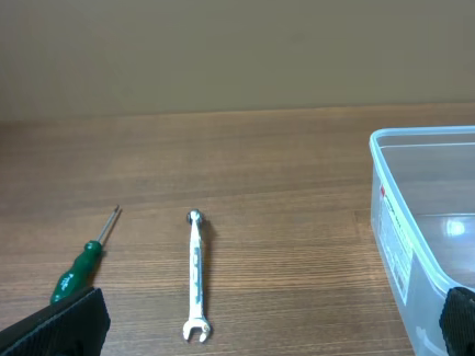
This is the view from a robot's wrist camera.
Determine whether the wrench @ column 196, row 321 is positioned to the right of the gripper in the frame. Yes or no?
no
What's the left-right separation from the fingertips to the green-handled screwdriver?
left by 171 millimetres
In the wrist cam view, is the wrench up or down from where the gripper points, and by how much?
down by 145 millimetres
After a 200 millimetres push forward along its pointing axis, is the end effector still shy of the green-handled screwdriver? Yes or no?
no
